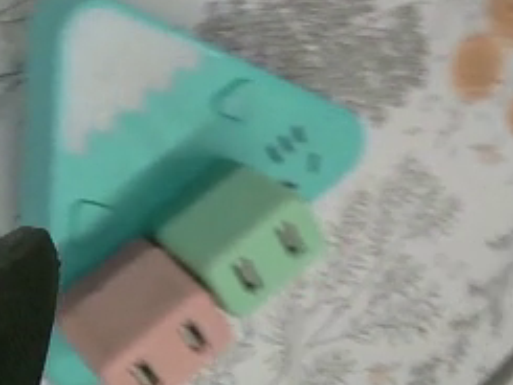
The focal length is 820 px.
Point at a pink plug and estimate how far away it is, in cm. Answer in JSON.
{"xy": [139, 319], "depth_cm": 24.3}
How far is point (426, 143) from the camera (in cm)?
38.3
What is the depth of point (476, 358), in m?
0.405
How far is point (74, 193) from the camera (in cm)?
26.7
